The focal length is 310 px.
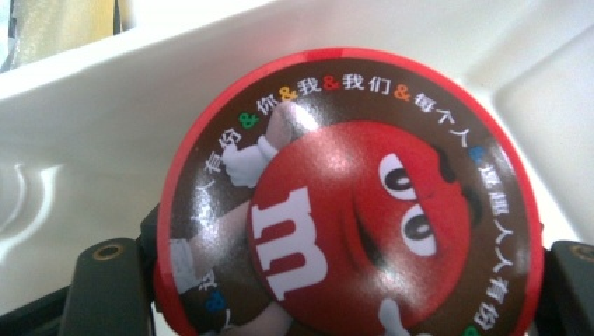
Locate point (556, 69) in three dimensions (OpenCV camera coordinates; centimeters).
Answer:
(9.4, -3.6, 10.9)

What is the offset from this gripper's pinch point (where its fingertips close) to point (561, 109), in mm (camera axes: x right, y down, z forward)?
(91, -28, 1)

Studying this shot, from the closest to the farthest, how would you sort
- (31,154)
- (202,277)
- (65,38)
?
(202,277) < (31,154) < (65,38)

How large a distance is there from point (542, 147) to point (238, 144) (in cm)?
13.5

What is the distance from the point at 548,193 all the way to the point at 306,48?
0.12 m

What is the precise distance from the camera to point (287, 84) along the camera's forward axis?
0.05 meters

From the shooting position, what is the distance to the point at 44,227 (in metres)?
0.07

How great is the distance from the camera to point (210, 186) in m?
0.05

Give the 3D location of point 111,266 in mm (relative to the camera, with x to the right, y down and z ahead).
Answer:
(-31, 17, 51)

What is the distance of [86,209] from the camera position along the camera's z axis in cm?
8.3

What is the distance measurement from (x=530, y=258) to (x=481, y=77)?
106 millimetres

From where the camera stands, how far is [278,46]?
2.62 inches

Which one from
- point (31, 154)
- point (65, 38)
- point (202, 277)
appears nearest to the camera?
point (202, 277)

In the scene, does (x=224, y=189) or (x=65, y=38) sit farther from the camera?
(x=65, y=38)

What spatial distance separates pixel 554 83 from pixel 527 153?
0.03 metres

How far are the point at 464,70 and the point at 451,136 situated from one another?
9.5 centimetres

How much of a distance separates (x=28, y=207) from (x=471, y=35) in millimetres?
132

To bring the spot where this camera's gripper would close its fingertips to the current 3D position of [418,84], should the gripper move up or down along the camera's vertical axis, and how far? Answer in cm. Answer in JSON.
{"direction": "up", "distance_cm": 2.0}

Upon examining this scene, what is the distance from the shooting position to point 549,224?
123 mm

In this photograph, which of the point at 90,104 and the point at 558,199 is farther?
the point at 558,199

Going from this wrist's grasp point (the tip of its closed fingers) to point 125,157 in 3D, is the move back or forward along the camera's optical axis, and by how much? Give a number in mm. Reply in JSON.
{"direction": "back", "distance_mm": 31}

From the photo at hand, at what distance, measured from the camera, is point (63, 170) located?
0.07 meters

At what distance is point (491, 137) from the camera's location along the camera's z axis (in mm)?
51

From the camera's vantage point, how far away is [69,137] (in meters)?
0.07

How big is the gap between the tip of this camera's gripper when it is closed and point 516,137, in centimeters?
9.1

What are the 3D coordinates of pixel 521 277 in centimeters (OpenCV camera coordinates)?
(3.4, 1.7, 4.5)

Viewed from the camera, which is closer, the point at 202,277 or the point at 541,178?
the point at 202,277
